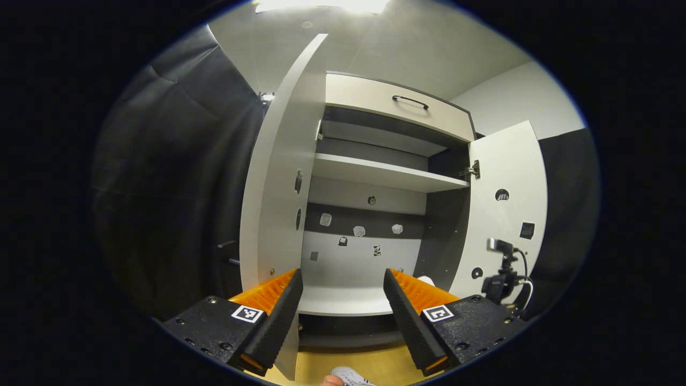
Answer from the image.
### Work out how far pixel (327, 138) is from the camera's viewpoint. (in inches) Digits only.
24.7

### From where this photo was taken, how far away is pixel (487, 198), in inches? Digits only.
12.8

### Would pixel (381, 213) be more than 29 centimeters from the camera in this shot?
yes

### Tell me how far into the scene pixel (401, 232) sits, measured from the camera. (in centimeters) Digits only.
63.0

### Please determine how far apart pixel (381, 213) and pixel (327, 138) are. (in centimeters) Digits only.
38.6

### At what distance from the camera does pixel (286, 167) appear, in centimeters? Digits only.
14.2

